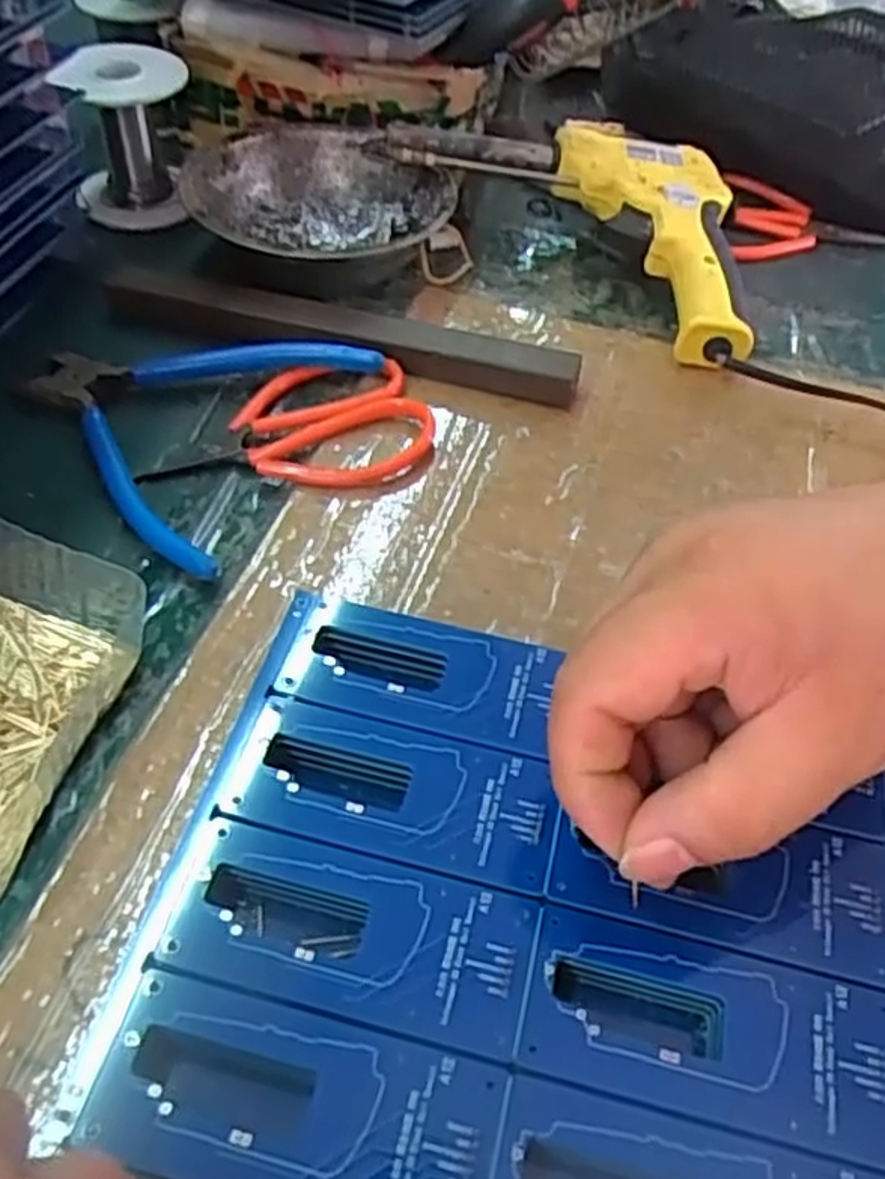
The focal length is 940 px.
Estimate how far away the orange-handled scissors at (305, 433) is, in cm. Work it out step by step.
Opposite edges: (138, 476), (433, 446)
Physical size parallel to the image plane ≈ 12.0 cm
Apparent size = √((433 - 138)² + (476 - 446)²) = 297 px
Distance = focal length · physical size / apparent size = 940 · 12.0 / 297 = 38.0 cm
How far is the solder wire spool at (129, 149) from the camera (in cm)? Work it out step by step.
Opposite edges: (118, 43), (118, 230)
Physical size parallel to the image plane ≈ 9.5 cm
Apparent size = 230 - 43 = 187 px
Distance = focal length · physical size / apparent size = 940 · 9.5 / 187 = 47.8 cm
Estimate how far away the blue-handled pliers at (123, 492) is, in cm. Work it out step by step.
Opposite edges: (38, 377), (377, 375)
Physical size parallel to the image plane ≈ 13.7 cm
Apparent size = √((377 - 38)² + (377 - 375)²) = 339 px
Distance = focal length · physical size / apparent size = 940 · 13.7 / 339 = 38.0 cm
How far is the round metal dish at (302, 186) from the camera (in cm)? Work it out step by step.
Opposite edges: (177, 184), (457, 203)
Physical size parallel to the image plane ≈ 13.8 cm
Apparent size = √((457 - 177)² + (203 - 184)²) = 281 px
Distance = focal length · physical size / apparent size = 940 · 13.8 / 281 = 46.2 cm
